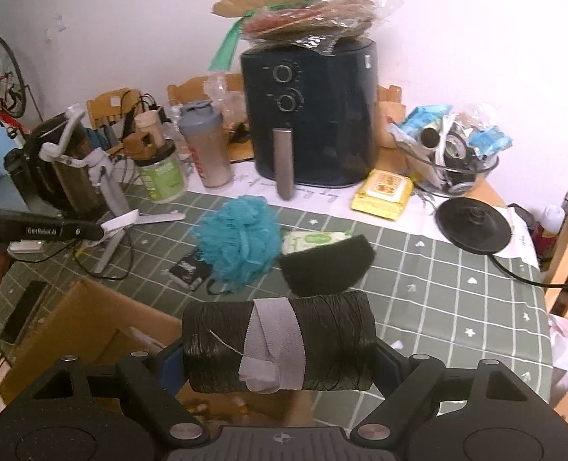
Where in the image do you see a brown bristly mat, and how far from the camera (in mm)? The camera can't see the brown bristly mat from here.
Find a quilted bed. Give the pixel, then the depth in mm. There isn't a quilted bed in this view.
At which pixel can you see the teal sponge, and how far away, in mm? (239, 240), 438 millimeters
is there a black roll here Yep
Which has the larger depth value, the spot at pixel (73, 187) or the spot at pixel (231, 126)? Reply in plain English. Of the spot at pixel (73, 187) and the spot at pixel (231, 126), the more remote from the camera is the spot at pixel (231, 126).
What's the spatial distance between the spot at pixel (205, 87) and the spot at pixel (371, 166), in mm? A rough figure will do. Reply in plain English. Taking depth into account, the spot at pixel (205, 87) and the spot at pixel (371, 166) are 690 millimeters apart.
